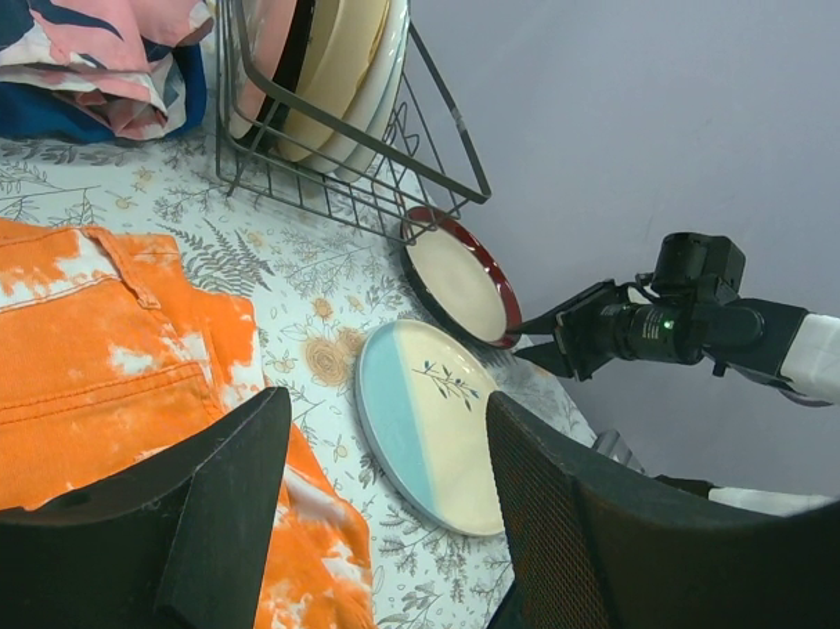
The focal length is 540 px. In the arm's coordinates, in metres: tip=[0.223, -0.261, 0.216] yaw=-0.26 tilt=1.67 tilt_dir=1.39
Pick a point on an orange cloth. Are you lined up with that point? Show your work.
Orange cloth: pixel (97, 360)
Going straight down, the gripper lands at: (110, 605)
Gap right in the image ≈ -0.058 m
Gap up in the image ≈ 0.090 m
Image right, in the arm's axes = (cos(yaw), sin(yaw)) = (cos(-0.26), sin(-0.26)) = (0.966, -0.257)
Image up, in the arm's axes = (-sin(yaw), cos(yaw)) = (0.257, 0.966)
Move = gap right * image right + gap up * image up = -0.058 * (0.966, -0.257) + 0.090 * (0.257, 0.966) = (-0.033, 0.102) m
Goal = tip + move = (0.223, -0.261) + (-0.033, 0.102) = (0.190, -0.159) m
Length of the move = sqrt((-0.033)^2 + 0.102^2) = 0.107 m
Lined up (within 0.02 m)? 0.107 >= 0.02, so no
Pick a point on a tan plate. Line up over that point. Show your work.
Tan plate: pixel (346, 31)
Going straight down, the gripper lands at: (110, 605)
Gap right in the image ≈ -0.027 m, after correcting for the viewing angle (in raw pixels, the point is right of the landing spot)
Gap up in the image ≈ 0.382 m
Image right, in the arm's axes = (cos(yaw), sin(yaw)) = (cos(-0.26), sin(-0.26)) = (0.966, -0.257)
Image up, in the arm's axes = (-sin(yaw), cos(yaw)) = (0.257, 0.966)
Move = gap right * image right + gap up * image up = -0.027 * (0.966, -0.257) + 0.382 * (0.257, 0.966) = (0.072, 0.376) m
Goal = tip + move = (0.223, -0.261) + (0.072, 0.376) = (0.295, 0.115) m
Length of the move = sqrt(0.072^2 + 0.376^2) = 0.383 m
Lined up already (within 0.02 m)? 0.383 >= 0.02, so no
